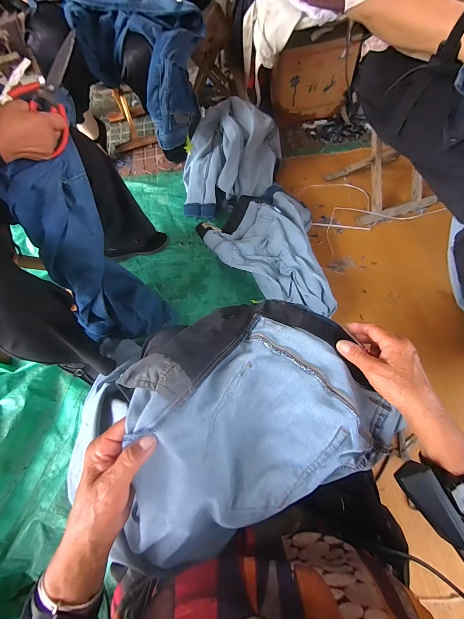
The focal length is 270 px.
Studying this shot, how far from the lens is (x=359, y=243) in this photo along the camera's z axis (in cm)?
92.5

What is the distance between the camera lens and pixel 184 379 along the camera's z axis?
0.286 metres

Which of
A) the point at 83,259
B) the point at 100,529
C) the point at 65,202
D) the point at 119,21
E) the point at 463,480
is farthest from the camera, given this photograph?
the point at 119,21

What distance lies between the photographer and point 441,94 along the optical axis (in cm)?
55.8

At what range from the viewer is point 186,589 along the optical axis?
24.2 centimetres

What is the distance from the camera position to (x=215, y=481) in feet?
0.949

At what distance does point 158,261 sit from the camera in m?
0.930

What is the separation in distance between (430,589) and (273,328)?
0.667 metres

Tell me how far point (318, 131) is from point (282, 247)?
2.431 feet

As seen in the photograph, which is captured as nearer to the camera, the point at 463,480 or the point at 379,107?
the point at 463,480

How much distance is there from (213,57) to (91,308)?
3.876 feet

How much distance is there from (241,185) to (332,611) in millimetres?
999

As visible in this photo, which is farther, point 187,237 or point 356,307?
point 187,237

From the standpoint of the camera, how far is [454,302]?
771mm

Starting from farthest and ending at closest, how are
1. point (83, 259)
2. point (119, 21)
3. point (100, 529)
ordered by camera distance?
1. point (119, 21)
2. point (83, 259)
3. point (100, 529)

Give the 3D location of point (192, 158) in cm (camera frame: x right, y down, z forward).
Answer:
(-15.1, -56.9, 103.6)

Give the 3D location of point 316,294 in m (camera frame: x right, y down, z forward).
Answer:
(0.228, -0.041, 0.739)

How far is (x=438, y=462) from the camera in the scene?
11.09 inches

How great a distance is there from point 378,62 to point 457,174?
33.2 centimetres

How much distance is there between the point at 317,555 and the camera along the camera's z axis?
0.270 meters

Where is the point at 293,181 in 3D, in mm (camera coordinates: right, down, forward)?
(237, -489, 1049)

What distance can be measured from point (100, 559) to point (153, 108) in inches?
39.80

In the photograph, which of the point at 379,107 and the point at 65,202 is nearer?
the point at 65,202
